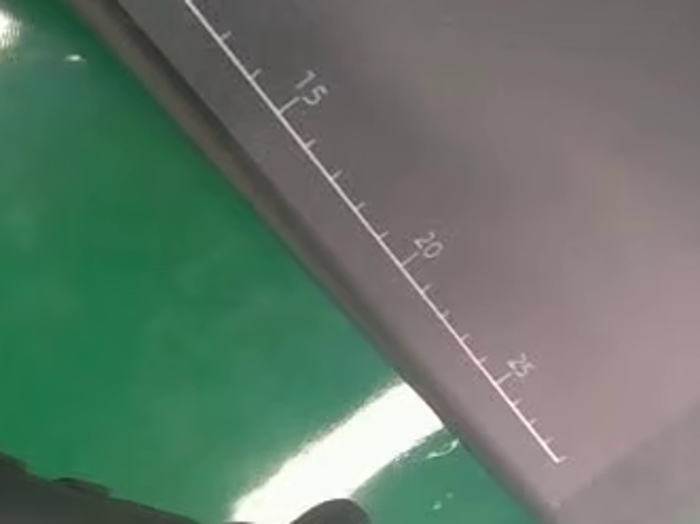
Q: What's the straight distance from the spot at <671, 231> over to the spot at <83, 446>?
[A] 16.0 cm [B] 112.4 cm [C] 30.6 cm [D] 58.6 cm
A: [A]
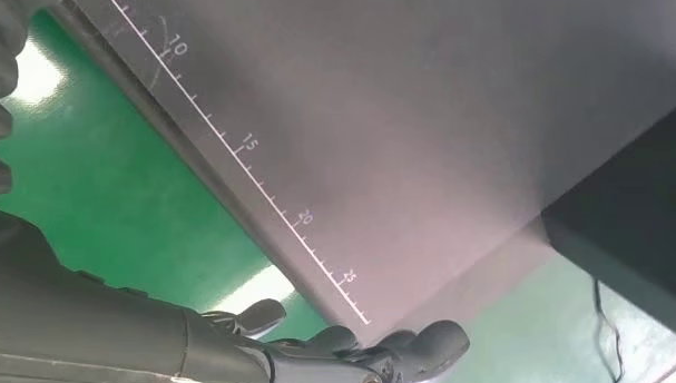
Q: What's the straight distance from the spot at <606, 113> over to the spot at <205, 302>?
[A] 24.3 cm [B] 11.9 cm
A: [A]
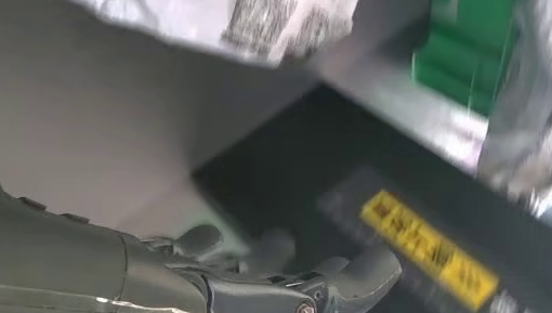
Q: What's the straight distance from the spot at <337, 197> over to the spot at <100, 188>?
[A] 64.3 cm [B] 31.4 cm [C] 7.5 cm [D] 15.4 cm
A: [D]
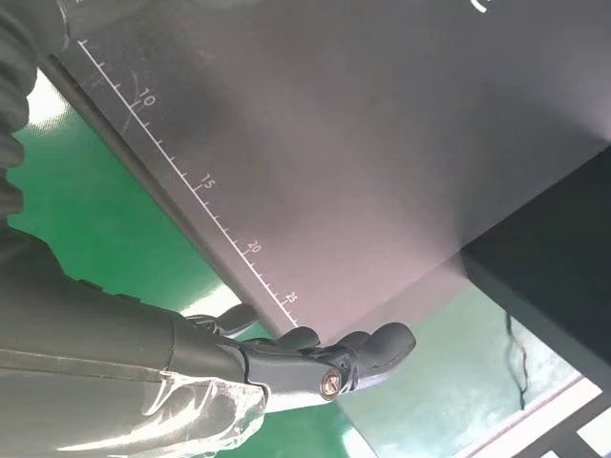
Q: What's the straight distance from the spot at <381, 316> over to the spot at <423, 401>?
[A] 8.5 cm [B] 17.1 cm
A: [B]
